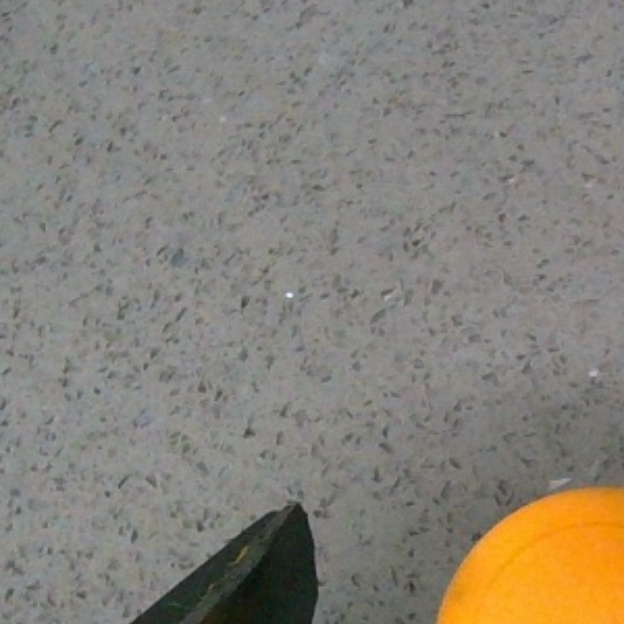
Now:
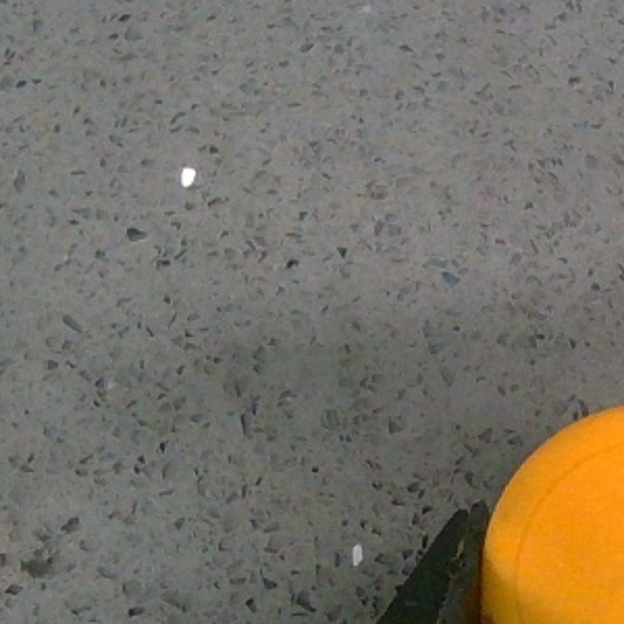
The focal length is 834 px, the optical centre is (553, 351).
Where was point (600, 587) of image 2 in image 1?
moved
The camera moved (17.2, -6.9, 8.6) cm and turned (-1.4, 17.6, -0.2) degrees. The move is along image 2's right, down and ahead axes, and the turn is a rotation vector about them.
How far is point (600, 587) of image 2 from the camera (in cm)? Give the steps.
In image 1: it moved, so can't triangulate
Depth by eye ~ 8.1 cm
